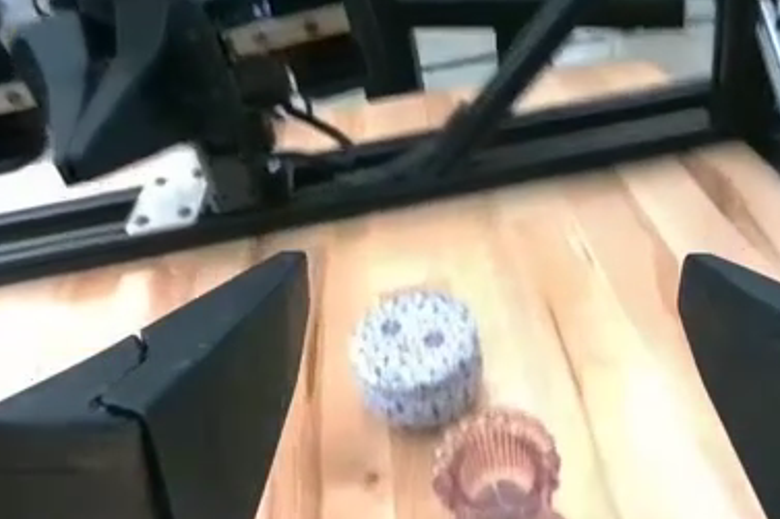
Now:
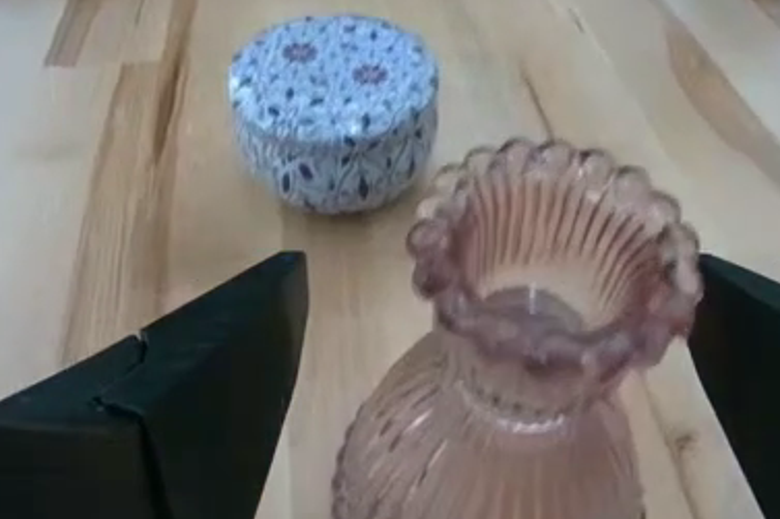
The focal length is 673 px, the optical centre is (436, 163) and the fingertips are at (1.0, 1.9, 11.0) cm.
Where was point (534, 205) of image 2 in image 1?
[497, 447]
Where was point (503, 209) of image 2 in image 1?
[482, 450]
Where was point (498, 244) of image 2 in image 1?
[478, 462]
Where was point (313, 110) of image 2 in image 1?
[401, 369]
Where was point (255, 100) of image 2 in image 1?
[366, 364]
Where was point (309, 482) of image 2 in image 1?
out of view
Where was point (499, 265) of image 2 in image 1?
[481, 473]
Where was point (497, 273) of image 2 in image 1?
[480, 478]
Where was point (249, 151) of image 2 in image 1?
[365, 395]
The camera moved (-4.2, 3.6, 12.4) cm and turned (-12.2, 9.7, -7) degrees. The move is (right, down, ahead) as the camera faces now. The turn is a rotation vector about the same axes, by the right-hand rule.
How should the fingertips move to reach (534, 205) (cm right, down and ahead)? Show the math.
Same point in image 1: (497, 447)
Lens distortion: small
With the camera's turn undone = (497, 447) rotated by (12.2, -9.7, 7) degrees = (358, 289)
Parallax in x = 358 − 534 = -176 px
Pixels from centre = 358 − 436 = -78 px
Depth = (focal length × move right − pixels from centre × move ahead) ÷ parallax = (673 × (-4.2) − (-78) × 12.4) ÷ (-176) = (-2826.6 − (-967.2)) ÷ (-176) = -1859.4 ÷ (-176) = 10.6 cm
Right of the camera = (x − centre x) × depth ÷ focal length = (534 − 436) × 10.6 ÷ 673 = 1.5 cm
Down from the camera = (y − centre y) × depth ÷ focal length = (205 − 163) × 10.6 ÷ 673 = 0.7 cm
Offset = (right, down, depth) − fingertips = (1.5, 0.7, 10.6) − (1.0, 1.9, 11.0) = (0.5, -1.2, -0.4) cm
Between the fingers? maybe
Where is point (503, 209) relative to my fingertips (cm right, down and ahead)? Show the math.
Same point in image 1: (482, 450)
Lens distortion: small
With the camera's turn undone = (482, 450) rotated by (12.2, -9.7, 7) degrees = (343, 290)
Parallax in x = 343 − 503 = -160 px
Pixels from centre = 343 − 436 = -93 px
Depth = (focal length × move right − pixels from centre × move ahead) ÷ parallax = (673 × (-4.2) − (-93) × 12.4) ÷ (-160) = (-2826.6 − (-1153.2)) ÷ (-160) = -1673.4 ÷ (-160) = 10.5 cm
Right of the camera = (x − centre x) × depth ÷ focal length = (503 − 436) × 10.5 ÷ 673 = 1.0 cm
Down from the camera = (y − centre y) × depth ÷ focal length = (209 − 163) × 10.5 ÷ 673 = 0.7 cm
Offset = (right, down, depth) − fingertips = (1.0, 0.7, 10.5) − (1.0, 1.9, 11.0) = (0.0, -1.2, -0.5) cm
Between the fingers? maybe
